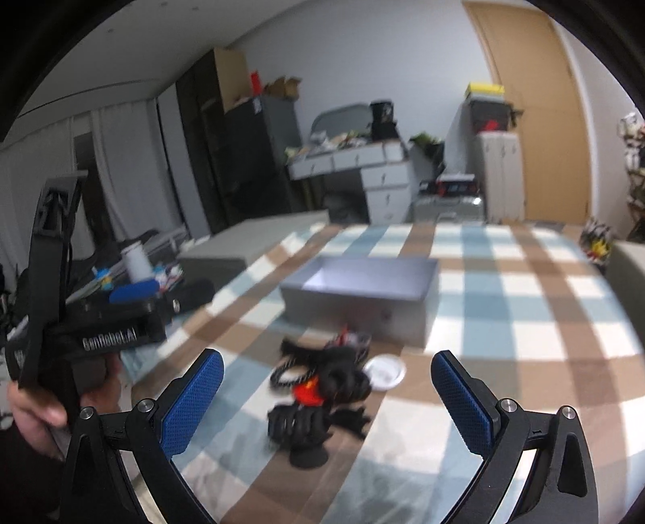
Which is nearest the camera out of point (287, 128) and point (356, 402)?
Point (356, 402) is nearer.

Which is nearest the camera out of point (154, 196) and point (477, 212)?
Point (477, 212) is nearer.

Which is nearest the camera out of point (388, 116) and point (319, 129)?
Point (388, 116) is nearer.

Can you estimate how far point (287, 128) is from point (304, 339)?
Close to 7.4 ft.

Let me know the depth of point (304, 339).
Its depth is about 1.0 ft.

